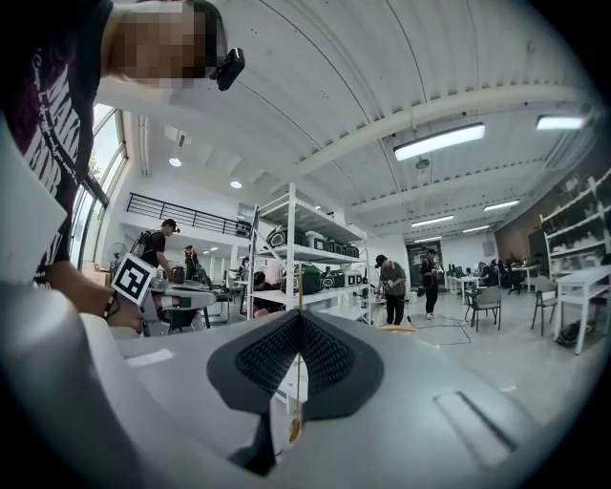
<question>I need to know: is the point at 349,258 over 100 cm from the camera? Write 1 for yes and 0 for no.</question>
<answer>1</answer>
